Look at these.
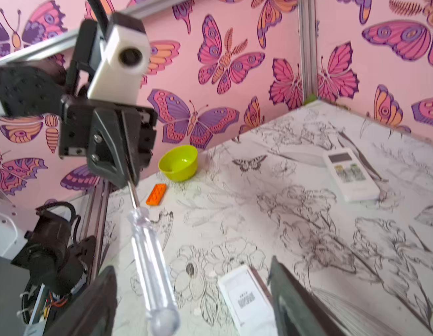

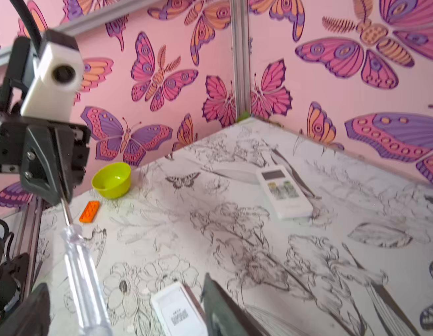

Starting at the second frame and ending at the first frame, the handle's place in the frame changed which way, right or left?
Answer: right
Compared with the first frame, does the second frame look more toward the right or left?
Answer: right
